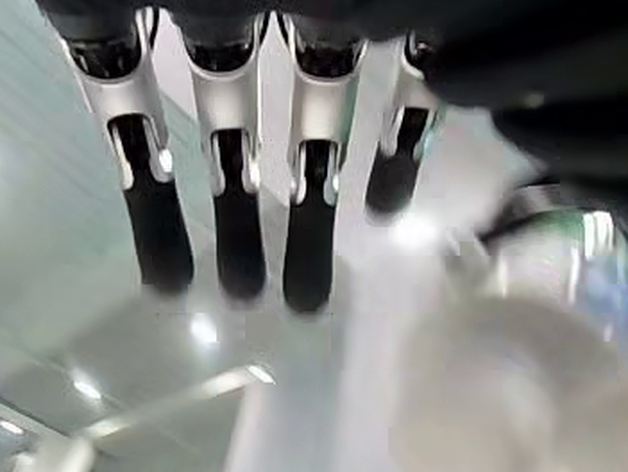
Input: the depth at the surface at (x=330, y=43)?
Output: 12 cm
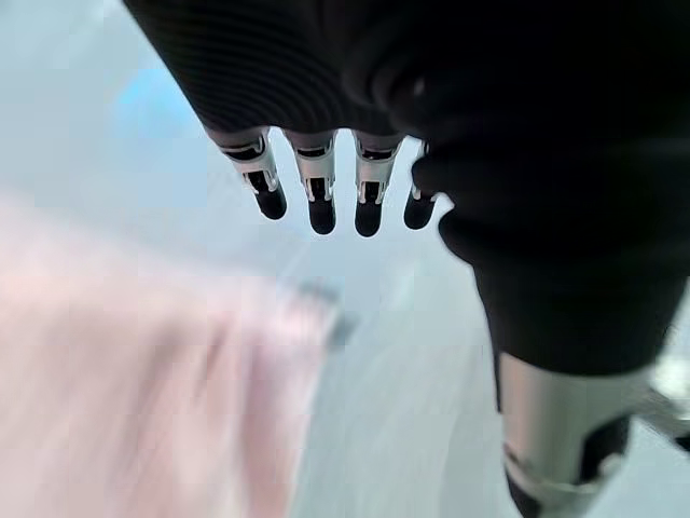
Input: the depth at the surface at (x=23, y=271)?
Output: 22 cm
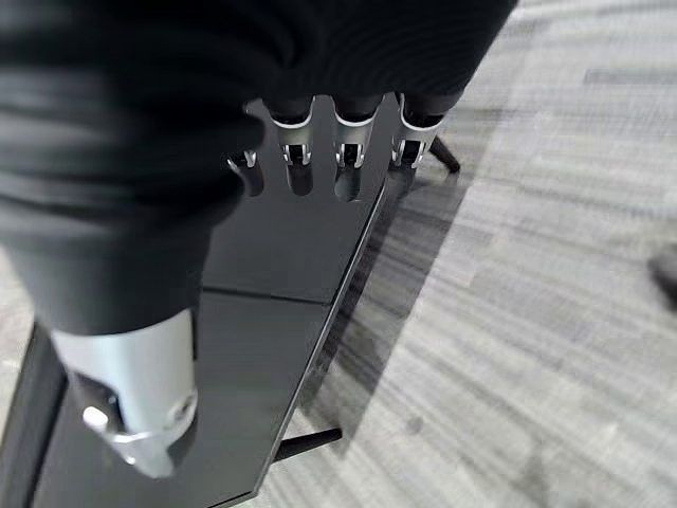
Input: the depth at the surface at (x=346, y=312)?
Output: 87 cm
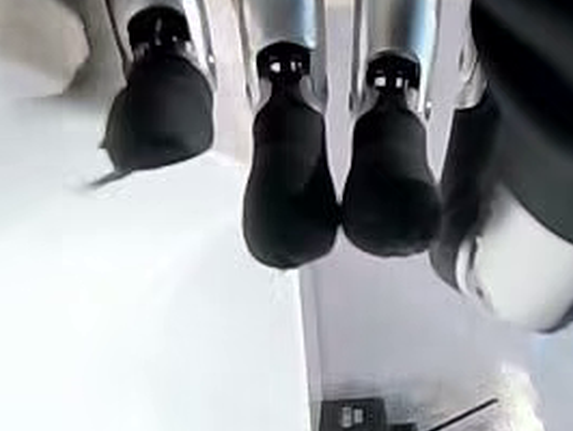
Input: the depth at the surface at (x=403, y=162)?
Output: 13 cm
